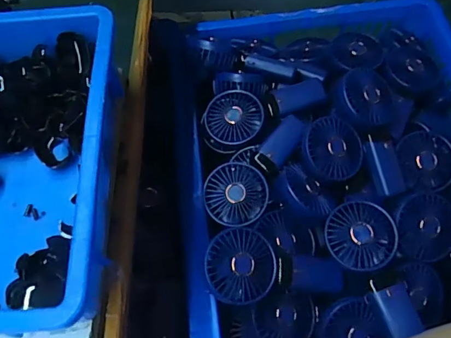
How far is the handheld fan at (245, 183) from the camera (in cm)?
60.2
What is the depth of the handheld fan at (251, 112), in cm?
67.1
